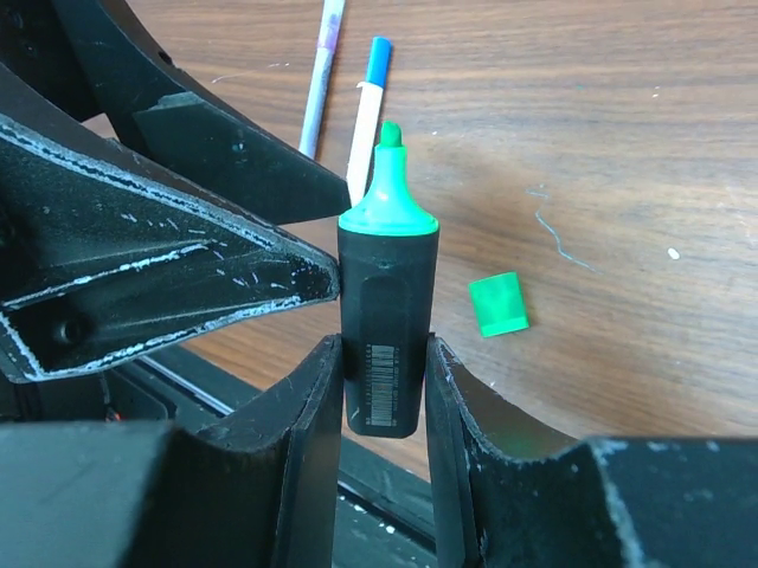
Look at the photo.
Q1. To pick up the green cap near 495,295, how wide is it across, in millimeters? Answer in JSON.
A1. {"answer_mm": 25}

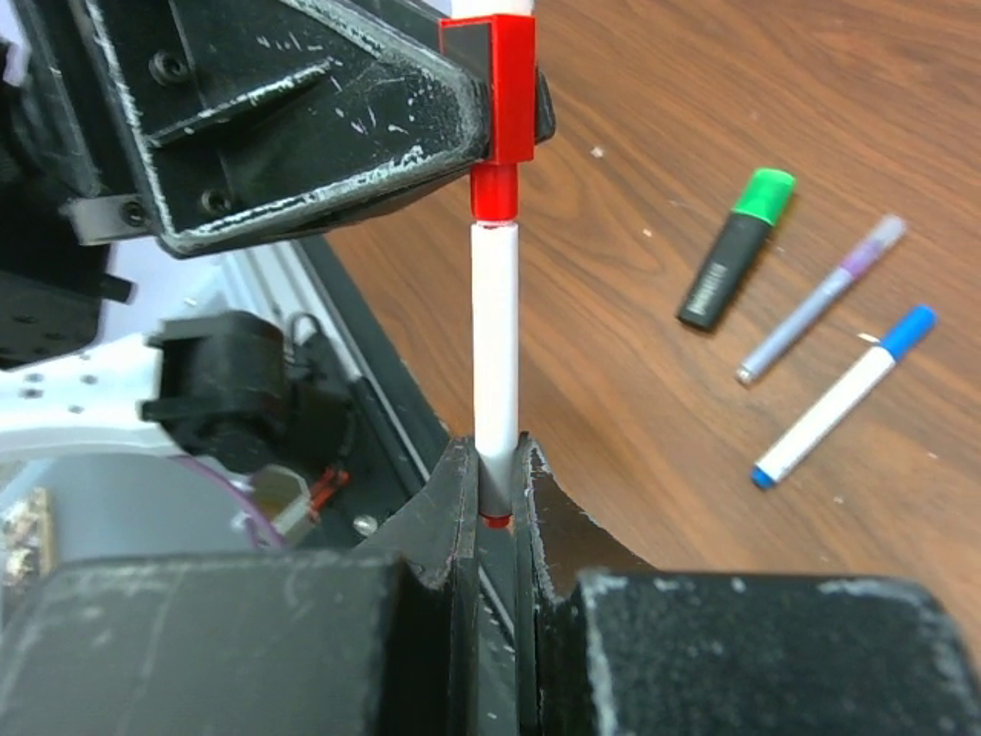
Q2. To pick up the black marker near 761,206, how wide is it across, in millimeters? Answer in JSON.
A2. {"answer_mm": 25}

